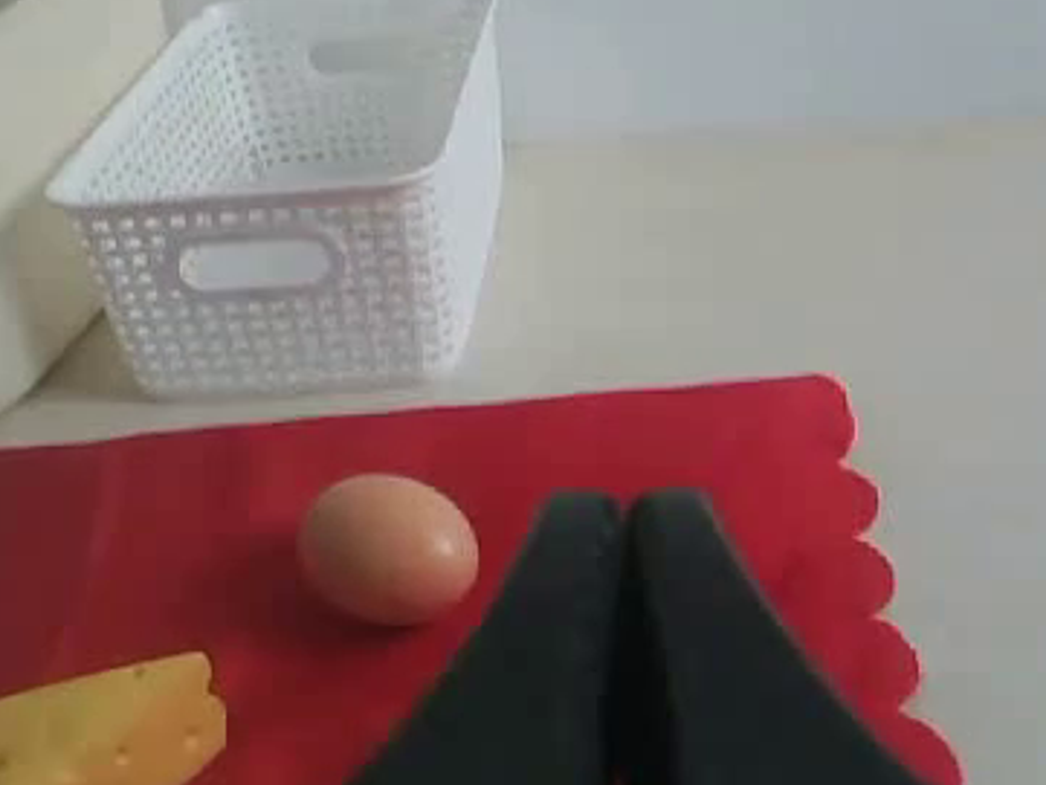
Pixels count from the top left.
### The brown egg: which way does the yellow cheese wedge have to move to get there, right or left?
right

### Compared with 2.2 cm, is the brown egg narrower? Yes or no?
no

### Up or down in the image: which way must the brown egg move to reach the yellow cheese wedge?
down

